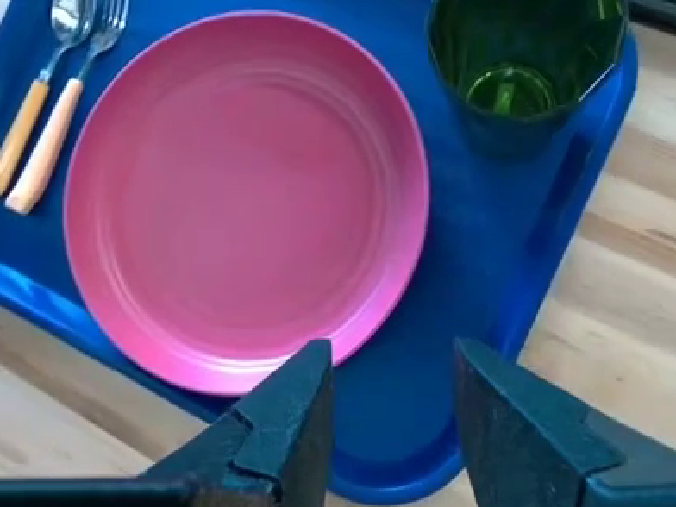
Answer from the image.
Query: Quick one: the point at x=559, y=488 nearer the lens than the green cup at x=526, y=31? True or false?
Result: True.
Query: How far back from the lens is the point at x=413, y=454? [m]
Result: 0.356
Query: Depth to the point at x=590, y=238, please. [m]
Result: 0.350
